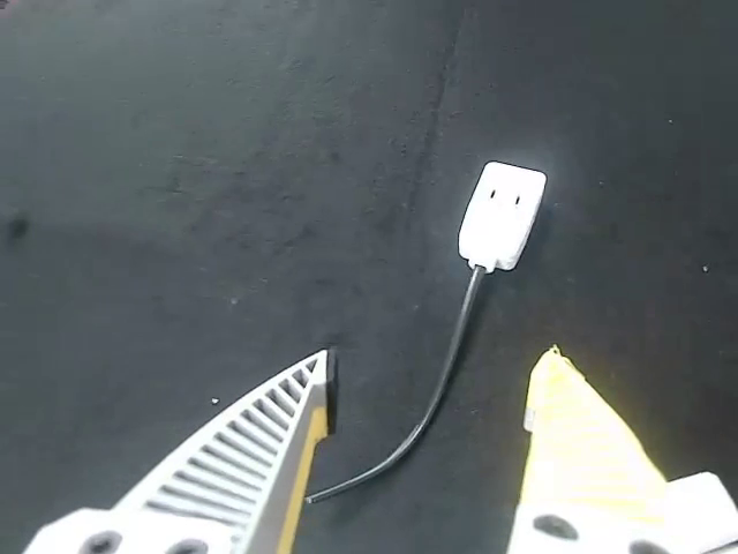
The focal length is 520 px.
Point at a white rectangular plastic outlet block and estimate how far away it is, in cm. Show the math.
Position in the image: (509, 193)
Endpoints: (483, 266), (516, 166)
Size in pixels = √((516 - 483)² + (266 - 166)²) = 105 px
True size ≈ 5.0 cm
Distance = focal length × true size / size in pixels = 520 × 5.0 / 105 = 24.8 cm
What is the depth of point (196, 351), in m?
0.251
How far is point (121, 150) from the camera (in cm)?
30.5
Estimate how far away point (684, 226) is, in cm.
24.1
